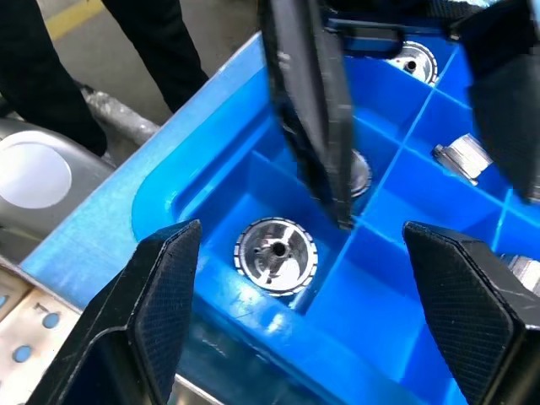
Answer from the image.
[request] What's the length of the vector from the wide roller at (275, 252) to the surface at (182, 112)?
[reply] Around 3.7 inches.
[request] Which is closest to the camera between the surface at (430, 320) and the wide roller at (275, 252)?
[reply] The surface at (430, 320), by the look of it.
[request] Work out how far the surface at (423, 218) is from the camera's viewpoint.
[reply] Maybe 8.1 inches.
[request] How far does the camera sit from the surface at (243, 258)?
[reply] Around 6.4 inches.
[request] what is distance of the surface at (182, 112) to the camera
[reply] The camera is 7.4 inches from the surface at (182, 112).
